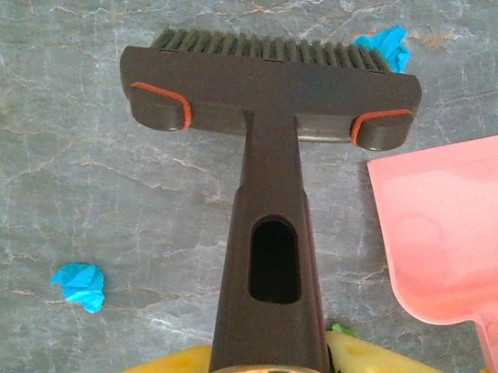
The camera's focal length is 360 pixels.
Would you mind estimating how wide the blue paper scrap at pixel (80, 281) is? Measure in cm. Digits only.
4
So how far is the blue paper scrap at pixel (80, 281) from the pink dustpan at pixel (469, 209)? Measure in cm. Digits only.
29
